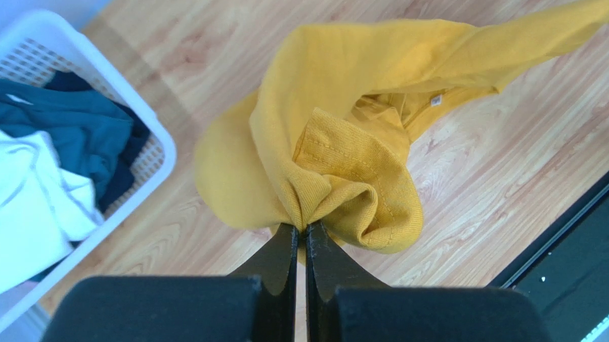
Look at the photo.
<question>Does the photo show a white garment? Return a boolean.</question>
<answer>true</answer>
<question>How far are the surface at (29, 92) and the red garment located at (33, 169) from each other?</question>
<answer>not in the image</answer>
